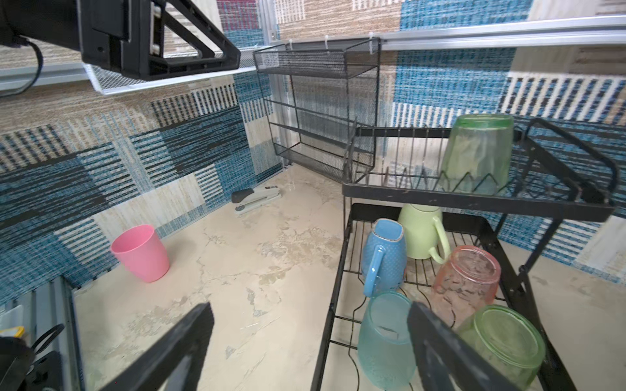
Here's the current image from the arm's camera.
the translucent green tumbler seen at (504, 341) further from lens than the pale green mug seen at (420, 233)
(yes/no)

No

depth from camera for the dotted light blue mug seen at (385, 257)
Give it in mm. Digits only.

369

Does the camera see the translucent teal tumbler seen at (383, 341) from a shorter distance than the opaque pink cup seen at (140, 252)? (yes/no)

Yes

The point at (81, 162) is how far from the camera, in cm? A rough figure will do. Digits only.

50

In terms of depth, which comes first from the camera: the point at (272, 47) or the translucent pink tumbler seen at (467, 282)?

translucent pink tumbler seen at (467, 282)

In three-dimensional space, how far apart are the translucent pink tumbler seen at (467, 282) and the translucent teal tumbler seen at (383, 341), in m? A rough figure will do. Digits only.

0.17

